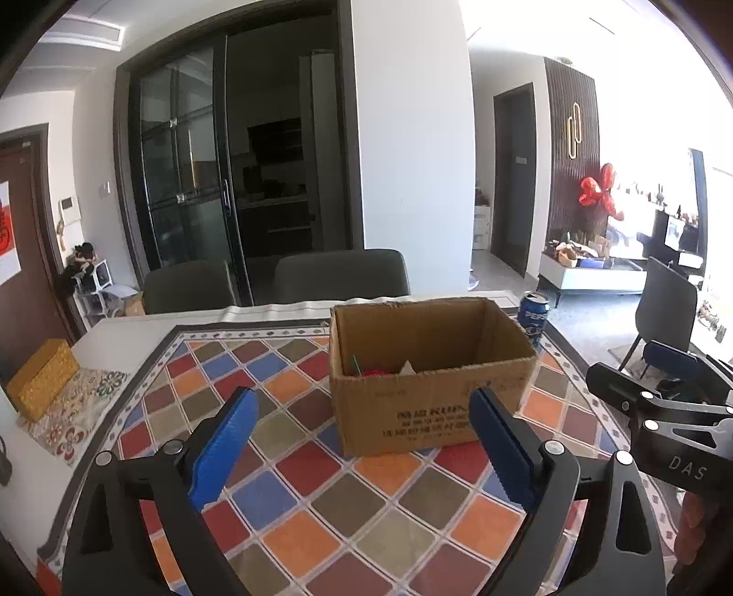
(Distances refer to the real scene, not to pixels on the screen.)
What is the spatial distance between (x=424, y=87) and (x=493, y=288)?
1923 millimetres

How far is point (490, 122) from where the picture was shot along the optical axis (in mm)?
2677

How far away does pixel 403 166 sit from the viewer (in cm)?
124.9

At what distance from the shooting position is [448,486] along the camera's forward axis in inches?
11.34

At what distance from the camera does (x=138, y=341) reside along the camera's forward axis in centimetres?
60.3

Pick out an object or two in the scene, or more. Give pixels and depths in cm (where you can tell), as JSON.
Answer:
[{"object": "open cardboard box", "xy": [425, 404], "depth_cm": 28.5}, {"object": "yellow woven box", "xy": [41, 383]}]

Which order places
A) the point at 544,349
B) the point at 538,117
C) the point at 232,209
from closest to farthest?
the point at 544,349 → the point at 232,209 → the point at 538,117

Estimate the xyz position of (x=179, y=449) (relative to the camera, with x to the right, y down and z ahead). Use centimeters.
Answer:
(-6.0, 4.5, 7.0)

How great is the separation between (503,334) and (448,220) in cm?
118.8

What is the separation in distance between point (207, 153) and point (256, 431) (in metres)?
1.587

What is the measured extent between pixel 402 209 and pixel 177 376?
1241 mm

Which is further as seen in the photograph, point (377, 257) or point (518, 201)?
point (518, 201)

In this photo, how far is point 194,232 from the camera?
58.57 inches

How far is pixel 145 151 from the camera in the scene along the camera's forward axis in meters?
1.174

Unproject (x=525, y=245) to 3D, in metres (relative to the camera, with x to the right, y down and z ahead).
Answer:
(1.777, -0.722, 2.657)

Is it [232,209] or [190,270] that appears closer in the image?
[190,270]

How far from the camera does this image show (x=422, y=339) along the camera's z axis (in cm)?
41.7

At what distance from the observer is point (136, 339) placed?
611 millimetres
